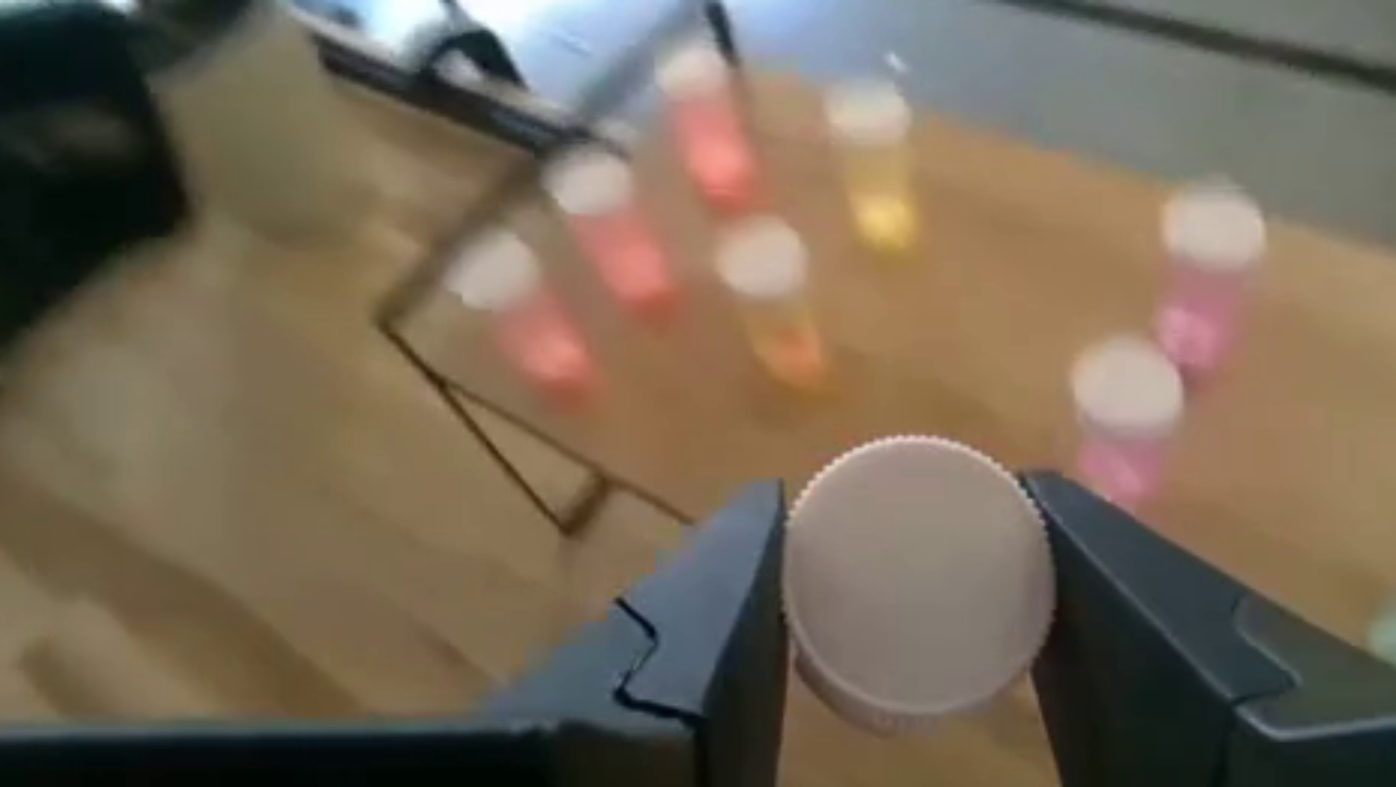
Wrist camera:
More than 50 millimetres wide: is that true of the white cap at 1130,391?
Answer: nope
